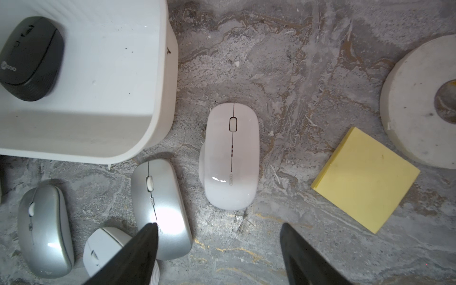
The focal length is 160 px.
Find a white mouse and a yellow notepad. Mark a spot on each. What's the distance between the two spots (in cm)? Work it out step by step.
White mouse: pixel (228, 166), depth ≈ 16.1 cm
Yellow notepad: pixel (364, 179), depth ≈ 16.8 cm
Offset in the image plane ≈ 14.5 cm
Depth offset = 16.8 - 16.1 = 0.7 cm
Straight-line distance = sqrt(offset in the image plane^2 + depth offset^2) = sqrt(14.5^2 + 0.7^2) = 14.5 cm
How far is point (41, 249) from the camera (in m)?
0.193
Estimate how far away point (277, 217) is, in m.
0.185
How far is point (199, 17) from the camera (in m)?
0.194
